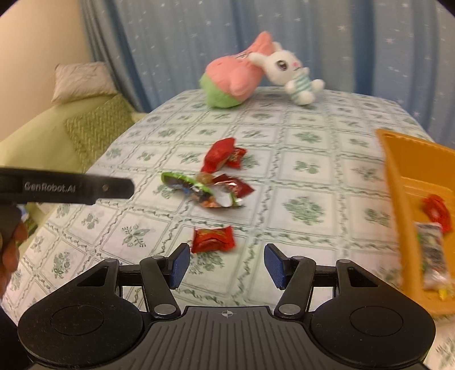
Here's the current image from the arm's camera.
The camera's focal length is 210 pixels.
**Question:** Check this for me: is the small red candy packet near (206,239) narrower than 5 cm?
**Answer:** Yes.

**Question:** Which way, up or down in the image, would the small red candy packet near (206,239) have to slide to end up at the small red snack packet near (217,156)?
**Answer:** Up.

